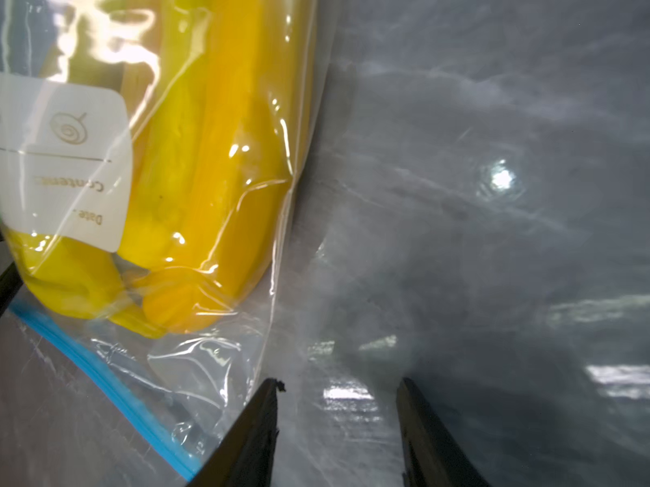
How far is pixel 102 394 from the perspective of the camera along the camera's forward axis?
0.218 m

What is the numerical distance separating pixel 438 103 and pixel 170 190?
9.4cm

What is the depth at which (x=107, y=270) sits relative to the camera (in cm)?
11.4

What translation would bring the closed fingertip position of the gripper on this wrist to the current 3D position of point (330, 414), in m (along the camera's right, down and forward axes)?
(-0.003, 0.017, 0.019)

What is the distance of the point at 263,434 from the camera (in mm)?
83

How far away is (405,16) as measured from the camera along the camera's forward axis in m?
0.092

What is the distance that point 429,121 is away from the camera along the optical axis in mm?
90

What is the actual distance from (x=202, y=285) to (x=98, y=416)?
0.673ft

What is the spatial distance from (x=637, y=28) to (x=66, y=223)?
18.5 centimetres

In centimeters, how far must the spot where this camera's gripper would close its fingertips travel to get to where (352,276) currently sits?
3.9

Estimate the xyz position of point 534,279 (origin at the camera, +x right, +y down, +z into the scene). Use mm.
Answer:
(62, 10, 77)

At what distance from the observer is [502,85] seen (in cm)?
7.9

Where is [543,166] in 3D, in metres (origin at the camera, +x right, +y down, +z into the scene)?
(0.063, -0.021, 0.075)

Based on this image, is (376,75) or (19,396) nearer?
(376,75)

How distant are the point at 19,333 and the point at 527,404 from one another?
0.455 m

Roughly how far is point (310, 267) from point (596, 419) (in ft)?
0.323

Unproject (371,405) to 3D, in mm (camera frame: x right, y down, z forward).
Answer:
(18, 58, 105)

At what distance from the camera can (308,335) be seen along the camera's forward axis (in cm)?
11.9

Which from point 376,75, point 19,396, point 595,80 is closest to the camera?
point 595,80

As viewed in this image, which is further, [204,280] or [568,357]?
[204,280]

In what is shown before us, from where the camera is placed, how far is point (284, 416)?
12.7 centimetres

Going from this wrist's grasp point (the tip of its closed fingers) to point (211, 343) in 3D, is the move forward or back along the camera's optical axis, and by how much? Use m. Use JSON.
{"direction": "forward", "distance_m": 0.054}

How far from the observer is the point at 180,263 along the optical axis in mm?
101

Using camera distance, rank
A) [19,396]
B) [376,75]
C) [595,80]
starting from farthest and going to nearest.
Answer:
[19,396] > [376,75] > [595,80]

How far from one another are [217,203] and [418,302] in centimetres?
7.5

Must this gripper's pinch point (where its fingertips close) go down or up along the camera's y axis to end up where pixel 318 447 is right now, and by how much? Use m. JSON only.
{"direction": "down", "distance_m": 0.032}

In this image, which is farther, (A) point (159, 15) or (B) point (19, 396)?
(B) point (19, 396)
